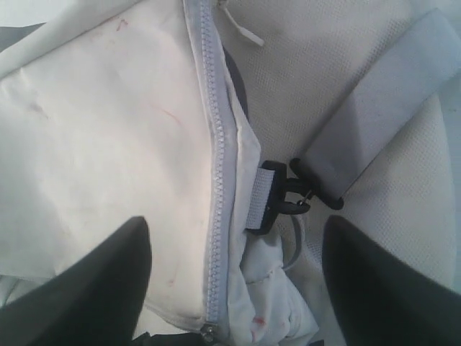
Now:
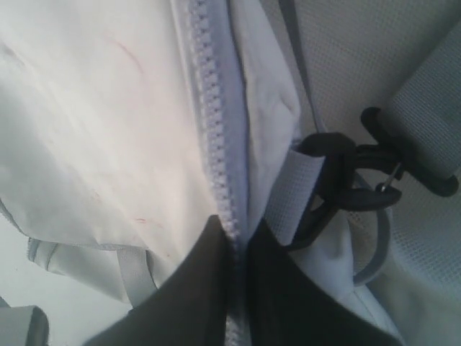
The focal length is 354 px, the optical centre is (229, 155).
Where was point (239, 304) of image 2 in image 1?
on the gripper
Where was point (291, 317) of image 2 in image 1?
on the gripper
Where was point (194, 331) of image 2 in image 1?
on the gripper
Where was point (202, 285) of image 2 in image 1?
on the gripper
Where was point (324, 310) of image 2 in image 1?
on the gripper
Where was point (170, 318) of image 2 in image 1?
on the gripper
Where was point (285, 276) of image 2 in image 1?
on the gripper
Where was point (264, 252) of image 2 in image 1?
on the gripper
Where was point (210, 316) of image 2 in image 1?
on the gripper
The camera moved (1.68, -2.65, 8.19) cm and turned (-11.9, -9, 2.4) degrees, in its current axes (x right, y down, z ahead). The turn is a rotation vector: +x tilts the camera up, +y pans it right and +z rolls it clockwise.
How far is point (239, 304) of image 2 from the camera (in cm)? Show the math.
Same point in image 1: it moves with the camera, so can't triangulate
Depth ≈ 10.2 cm
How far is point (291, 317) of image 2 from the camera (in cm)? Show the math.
Same point in image 1: it moves with the camera, so can't triangulate
Depth ≈ 6.5 cm
